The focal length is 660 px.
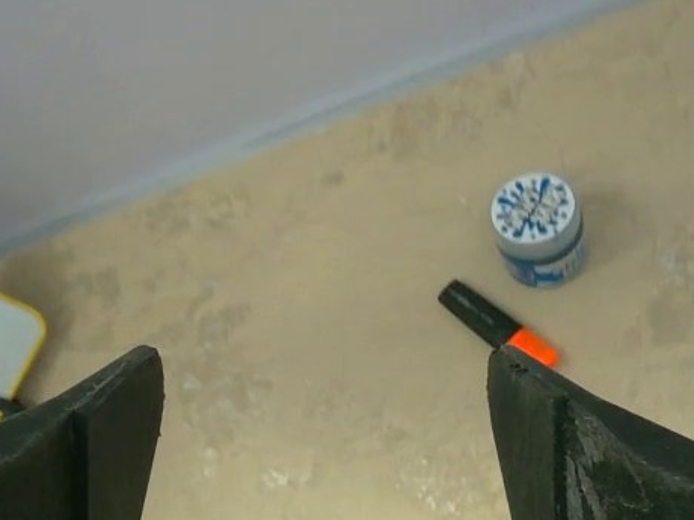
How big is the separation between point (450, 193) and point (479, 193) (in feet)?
0.08

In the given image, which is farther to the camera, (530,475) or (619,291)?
(619,291)

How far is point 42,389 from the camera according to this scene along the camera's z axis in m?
0.67

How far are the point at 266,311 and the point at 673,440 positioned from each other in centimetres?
52.6

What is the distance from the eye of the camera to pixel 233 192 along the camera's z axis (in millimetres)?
692

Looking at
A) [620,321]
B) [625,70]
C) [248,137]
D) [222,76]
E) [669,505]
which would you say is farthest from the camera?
[248,137]

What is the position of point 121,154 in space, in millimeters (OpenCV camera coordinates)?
(-249, -116, 721)

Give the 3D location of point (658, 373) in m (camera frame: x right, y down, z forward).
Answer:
(0.215, 0.078, 0.453)

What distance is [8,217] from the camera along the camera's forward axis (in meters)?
0.78

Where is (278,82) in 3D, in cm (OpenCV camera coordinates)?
(-6.9, -17.7, 66.4)

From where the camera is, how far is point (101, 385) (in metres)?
0.11

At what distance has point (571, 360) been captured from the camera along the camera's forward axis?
0.48 m

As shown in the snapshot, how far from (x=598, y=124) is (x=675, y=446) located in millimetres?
520

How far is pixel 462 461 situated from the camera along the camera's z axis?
475 millimetres

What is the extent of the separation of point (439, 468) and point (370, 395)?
0.08 meters

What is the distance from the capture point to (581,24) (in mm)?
617

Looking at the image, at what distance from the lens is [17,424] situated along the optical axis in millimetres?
96

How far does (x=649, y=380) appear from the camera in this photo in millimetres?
453

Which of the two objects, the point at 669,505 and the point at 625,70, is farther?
the point at 625,70

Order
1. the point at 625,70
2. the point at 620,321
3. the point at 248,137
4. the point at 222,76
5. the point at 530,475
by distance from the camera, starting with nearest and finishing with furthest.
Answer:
the point at 530,475 < the point at 620,321 < the point at 625,70 < the point at 222,76 < the point at 248,137

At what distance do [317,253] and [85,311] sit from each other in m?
0.28

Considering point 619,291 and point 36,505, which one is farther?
point 619,291

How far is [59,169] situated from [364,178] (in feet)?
1.15
